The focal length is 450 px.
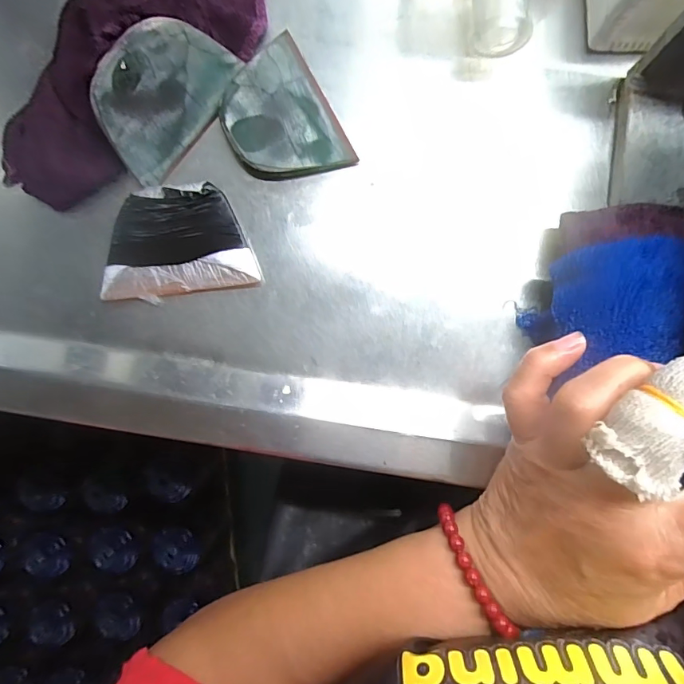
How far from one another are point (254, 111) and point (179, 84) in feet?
0.140

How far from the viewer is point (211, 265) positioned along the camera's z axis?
252 mm

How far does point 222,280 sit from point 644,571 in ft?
0.757

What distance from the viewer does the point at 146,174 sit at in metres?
0.256

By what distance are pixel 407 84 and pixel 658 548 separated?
10.13 inches

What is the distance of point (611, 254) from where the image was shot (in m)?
0.210

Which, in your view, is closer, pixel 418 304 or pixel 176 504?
pixel 418 304

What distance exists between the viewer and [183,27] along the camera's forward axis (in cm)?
24.0

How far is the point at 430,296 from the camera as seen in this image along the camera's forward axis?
0.832 feet

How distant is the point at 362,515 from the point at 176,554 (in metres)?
0.442

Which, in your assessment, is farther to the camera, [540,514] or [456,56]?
[456,56]

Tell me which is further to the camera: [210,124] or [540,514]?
[210,124]

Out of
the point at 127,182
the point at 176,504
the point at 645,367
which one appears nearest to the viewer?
the point at 645,367

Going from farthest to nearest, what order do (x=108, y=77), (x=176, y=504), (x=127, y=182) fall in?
1. (x=176, y=504)
2. (x=127, y=182)
3. (x=108, y=77)

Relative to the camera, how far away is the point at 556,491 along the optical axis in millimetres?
181

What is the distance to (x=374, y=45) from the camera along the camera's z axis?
0.867ft

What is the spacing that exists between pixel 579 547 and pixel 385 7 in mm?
297

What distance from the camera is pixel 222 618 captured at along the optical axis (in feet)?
0.858

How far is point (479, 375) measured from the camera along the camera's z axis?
250 mm

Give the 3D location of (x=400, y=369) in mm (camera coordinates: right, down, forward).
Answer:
(33, 15, 251)

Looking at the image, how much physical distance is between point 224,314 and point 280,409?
0.203 ft

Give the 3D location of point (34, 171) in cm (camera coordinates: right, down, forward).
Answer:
(-17.5, -9.7, 25.8)

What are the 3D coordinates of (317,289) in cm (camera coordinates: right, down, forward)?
(-1.4, -2.9, 25.2)
